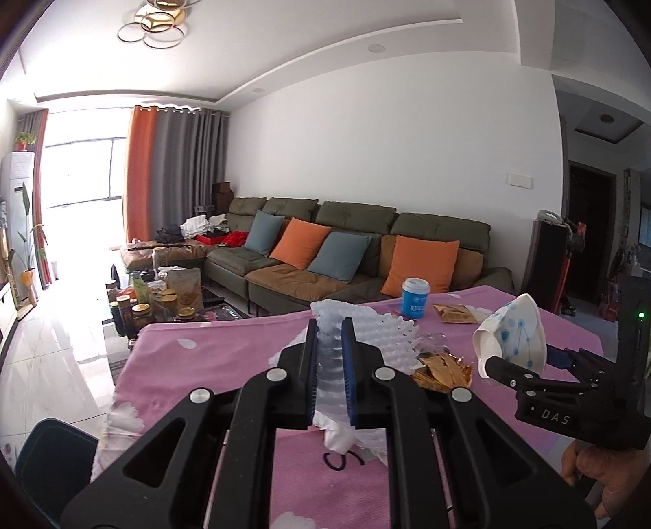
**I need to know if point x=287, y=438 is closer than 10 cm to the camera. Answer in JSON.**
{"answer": false}

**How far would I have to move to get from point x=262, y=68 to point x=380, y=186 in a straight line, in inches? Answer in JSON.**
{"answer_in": 77.7}

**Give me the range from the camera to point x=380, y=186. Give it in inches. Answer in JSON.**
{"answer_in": 79.4}

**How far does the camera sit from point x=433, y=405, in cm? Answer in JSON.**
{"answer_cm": 6.5}

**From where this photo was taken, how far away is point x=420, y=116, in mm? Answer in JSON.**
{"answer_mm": 1689}

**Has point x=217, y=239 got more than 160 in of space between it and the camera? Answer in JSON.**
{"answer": false}

